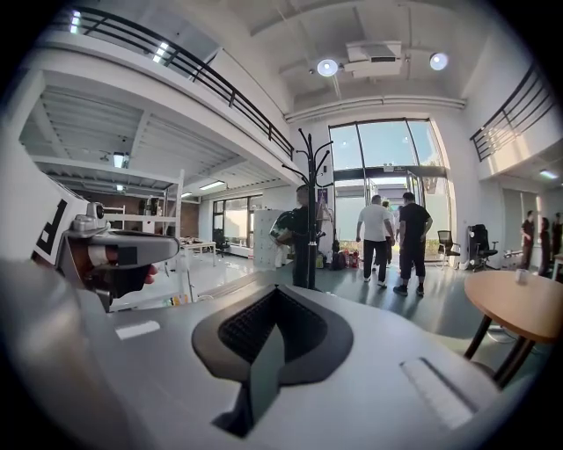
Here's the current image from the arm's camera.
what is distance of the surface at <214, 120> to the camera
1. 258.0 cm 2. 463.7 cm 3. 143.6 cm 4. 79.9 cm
3.
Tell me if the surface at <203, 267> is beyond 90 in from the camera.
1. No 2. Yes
2.
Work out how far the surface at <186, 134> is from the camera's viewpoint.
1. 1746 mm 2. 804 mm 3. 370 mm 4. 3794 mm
1.
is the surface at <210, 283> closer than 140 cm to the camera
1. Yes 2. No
2.
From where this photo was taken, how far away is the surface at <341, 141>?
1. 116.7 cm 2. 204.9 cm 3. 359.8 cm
3.
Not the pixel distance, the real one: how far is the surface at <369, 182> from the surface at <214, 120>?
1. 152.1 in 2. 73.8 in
1.
